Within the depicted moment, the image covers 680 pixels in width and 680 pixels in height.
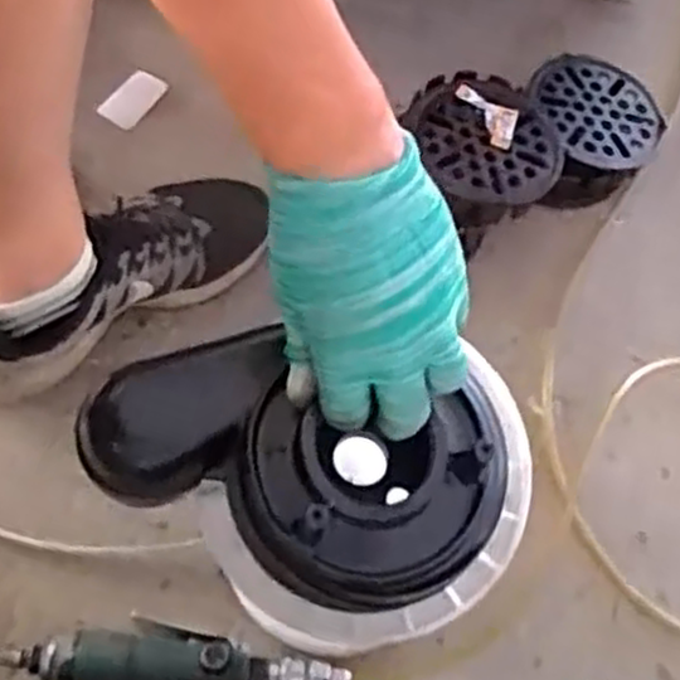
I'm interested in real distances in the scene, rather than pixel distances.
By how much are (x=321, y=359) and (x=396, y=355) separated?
3.5 cm

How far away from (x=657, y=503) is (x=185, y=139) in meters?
0.531

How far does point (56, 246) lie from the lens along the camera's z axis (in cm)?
63.0

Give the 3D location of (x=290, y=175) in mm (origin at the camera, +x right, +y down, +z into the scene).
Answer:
(-23, -76, 412)

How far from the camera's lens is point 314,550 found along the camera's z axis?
46.1cm

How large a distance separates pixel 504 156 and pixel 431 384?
37.1 centimetres

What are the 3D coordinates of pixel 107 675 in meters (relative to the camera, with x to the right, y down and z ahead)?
(-0.164, 0.233, 0.668)

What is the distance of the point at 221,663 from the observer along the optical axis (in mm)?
665

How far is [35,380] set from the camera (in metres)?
0.721

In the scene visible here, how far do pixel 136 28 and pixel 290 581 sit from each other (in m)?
0.612

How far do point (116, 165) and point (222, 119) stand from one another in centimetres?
11.3

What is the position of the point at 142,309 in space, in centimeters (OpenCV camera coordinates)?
(-16.7, -2.7, 76.8)

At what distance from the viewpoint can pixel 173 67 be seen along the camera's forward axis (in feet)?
2.872

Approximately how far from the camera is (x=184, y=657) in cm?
66.8

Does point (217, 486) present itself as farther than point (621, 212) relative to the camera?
No

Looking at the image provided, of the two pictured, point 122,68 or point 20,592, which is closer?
point 20,592

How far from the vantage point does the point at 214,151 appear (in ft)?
2.837

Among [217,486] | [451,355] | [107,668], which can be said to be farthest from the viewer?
[107,668]

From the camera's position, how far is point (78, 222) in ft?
2.108

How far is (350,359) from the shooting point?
435mm

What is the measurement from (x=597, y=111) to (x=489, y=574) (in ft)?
1.626

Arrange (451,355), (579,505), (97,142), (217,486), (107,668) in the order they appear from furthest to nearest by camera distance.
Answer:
1. (97,142)
2. (579,505)
3. (107,668)
4. (217,486)
5. (451,355)

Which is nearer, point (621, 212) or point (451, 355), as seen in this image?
point (451, 355)
